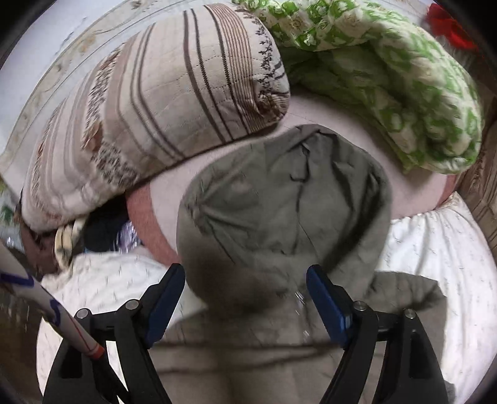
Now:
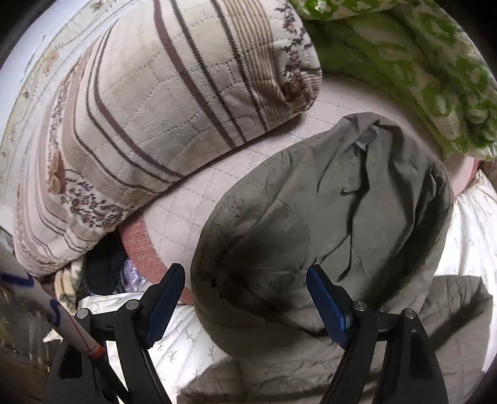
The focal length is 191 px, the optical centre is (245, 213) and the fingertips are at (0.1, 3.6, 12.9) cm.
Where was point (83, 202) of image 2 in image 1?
[109, 162]
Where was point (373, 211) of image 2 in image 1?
[317, 196]
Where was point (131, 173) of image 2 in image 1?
[151, 146]
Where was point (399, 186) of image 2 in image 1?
[340, 179]
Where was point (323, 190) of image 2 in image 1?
[273, 174]
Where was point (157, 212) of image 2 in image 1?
[161, 181]
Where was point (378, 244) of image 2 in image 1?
[323, 224]
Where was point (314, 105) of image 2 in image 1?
[287, 118]
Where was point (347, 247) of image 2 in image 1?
[295, 222]
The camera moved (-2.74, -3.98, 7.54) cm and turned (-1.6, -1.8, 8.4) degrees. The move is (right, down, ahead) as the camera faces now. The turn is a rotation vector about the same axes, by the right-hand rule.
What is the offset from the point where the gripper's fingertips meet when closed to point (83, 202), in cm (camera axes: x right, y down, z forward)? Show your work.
Match in image 1: (109, 162)
Lens distortion: too large to triangulate
Depth by eye ≈ 15.3 cm
Right of the camera ≈ -17.8 cm
Down from the camera ≈ -1.2 cm
Offset = (right, down, depth) - fingertips = (-17.8, -1.2, 15.3) - (0.1, 3.6, 12.9) = (-17.9, -4.8, 2.4) cm
Between the fingers? no
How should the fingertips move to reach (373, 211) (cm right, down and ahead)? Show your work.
Match in image 1: (317, 196)
Lens distortion: too large to triangulate
Depth by eye ≈ 15.5 cm
Right of the camera ≈ 12.4 cm
Down from the camera ≈ -0.3 cm
Offset = (right, down, depth) - fingertips = (12.4, -0.3, 15.5) - (0.1, 3.6, 12.9) = (12.3, -3.9, 2.6) cm
Between the fingers? no
